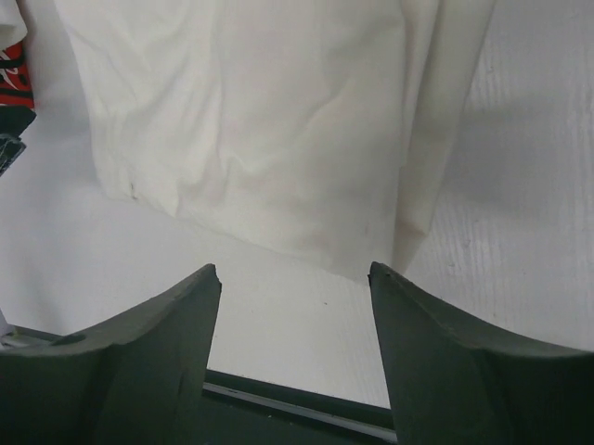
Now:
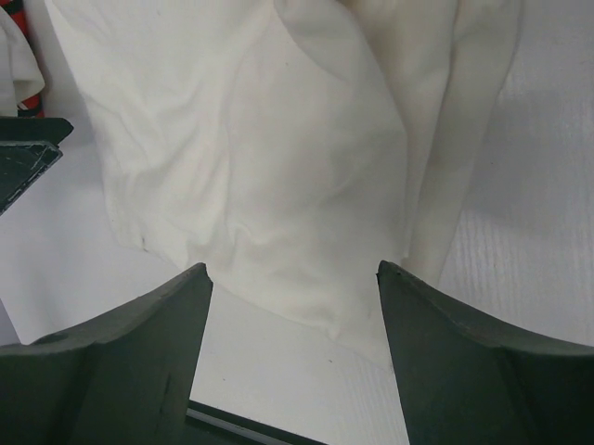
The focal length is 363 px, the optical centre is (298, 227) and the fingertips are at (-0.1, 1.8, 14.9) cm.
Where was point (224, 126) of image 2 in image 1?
[216, 52]
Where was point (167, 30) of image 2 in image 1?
out of view
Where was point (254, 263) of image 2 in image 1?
[247, 195]
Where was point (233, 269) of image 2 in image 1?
[226, 203]
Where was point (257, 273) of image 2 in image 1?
[250, 205]
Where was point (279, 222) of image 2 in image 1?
[273, 146]
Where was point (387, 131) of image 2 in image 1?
[385, 16]
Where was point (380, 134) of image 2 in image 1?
[377, 22]
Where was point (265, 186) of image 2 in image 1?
[259, 108]
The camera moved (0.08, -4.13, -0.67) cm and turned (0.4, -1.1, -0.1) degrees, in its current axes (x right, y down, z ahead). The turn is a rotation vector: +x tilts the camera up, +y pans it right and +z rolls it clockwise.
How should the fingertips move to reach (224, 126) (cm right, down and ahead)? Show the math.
In image 1: (216, 52)
Lens distortion: small
Without the rotation = (216, 52) rotated by (-0.4, 1.1, 0.1) degrees = (224, 56)
Disparity in y = 56 - 126 = -70 px
Pixels from centre = 56 - 227 = -171 px
Depth = (focal length × move down - pixels from centre × move ahead) / disparity = (363 × (-4.13) - (-171) × (-0.67)) / (-70) = (-1499.19 - 114.57) / (-70) = -1613.76 / (-70) = 23.1 cm
Right of the camera = (x - centre x) × depth / focal length = (224 - 298) × 23.1 / 363 = -4.7 cm
Down from the camera = (y - centre y) × depth / focal length = (126 - 227) × 23.1 / 363 = -6.4 cm
From the fingertips = (right, down, depth) - fingertips = (-4.7, -6.4, 23.1) - (-0.1, 1.8, 14.9) = (-4.6, -8.2, 8.2) cm
Is that point where the fingertips would close? no
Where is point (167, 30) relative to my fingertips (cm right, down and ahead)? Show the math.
In image 1: out of view, so can't triangulate
Depth ≈ 21.4 cm
Right of the camera ≈ -7.8 cm
Down from the camera ≈ -11.8 cm
From the fingertips = (right, down, depth) - fingertips = (-7.8, -11.8, 21.4) - (-0.1, 1.8, 14.9) = (-7.7, -13.6, 6.5) cm
Is that point where the fingertips would close? no
